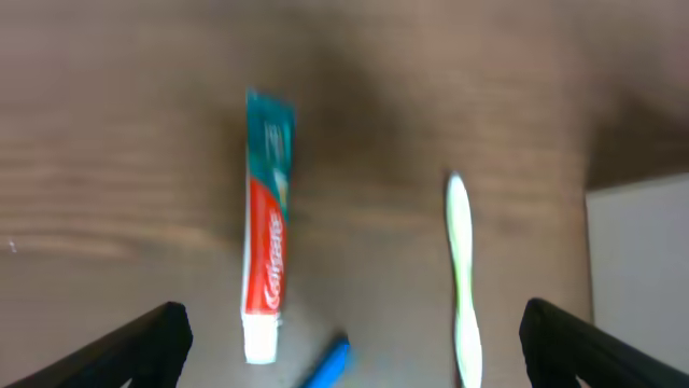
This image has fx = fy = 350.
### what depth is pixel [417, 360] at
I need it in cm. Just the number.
20.5

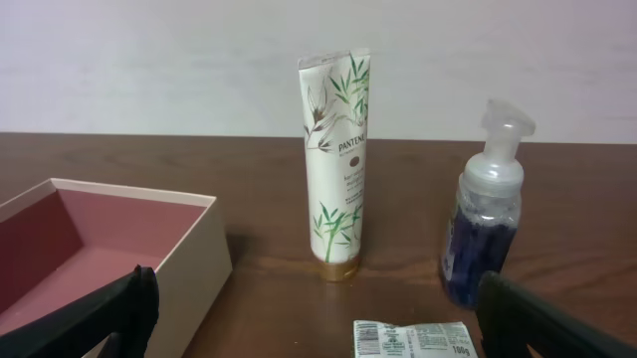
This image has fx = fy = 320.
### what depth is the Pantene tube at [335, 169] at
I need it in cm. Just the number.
25.5

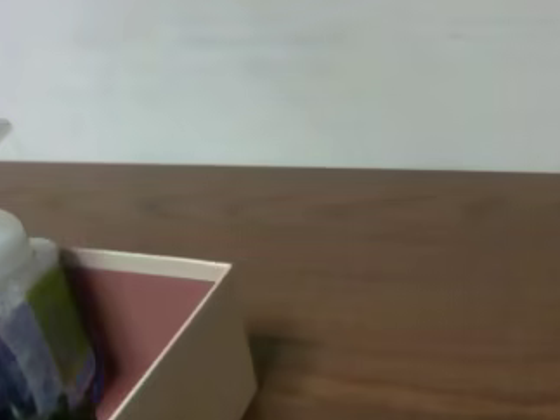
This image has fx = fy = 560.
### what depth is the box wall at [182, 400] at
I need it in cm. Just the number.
25.5

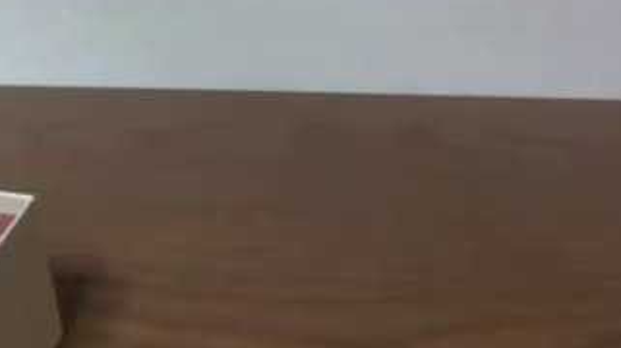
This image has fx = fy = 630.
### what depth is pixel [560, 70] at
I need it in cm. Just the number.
61.3

